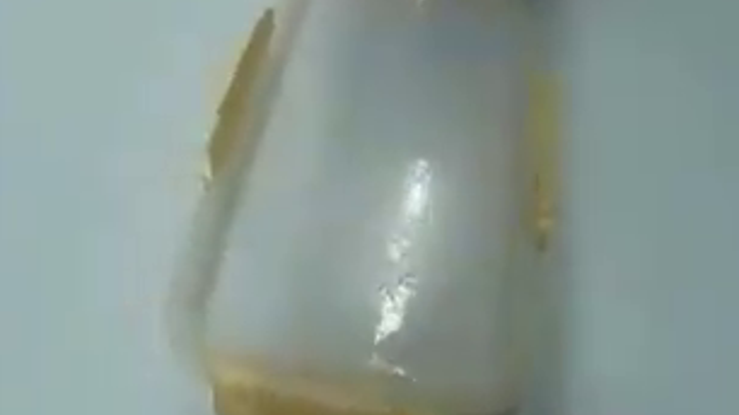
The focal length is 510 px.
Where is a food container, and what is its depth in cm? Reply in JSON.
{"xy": [361, 290], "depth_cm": 15.4}
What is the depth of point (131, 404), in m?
0.140
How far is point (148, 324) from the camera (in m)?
0.151
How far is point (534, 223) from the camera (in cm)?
16.2
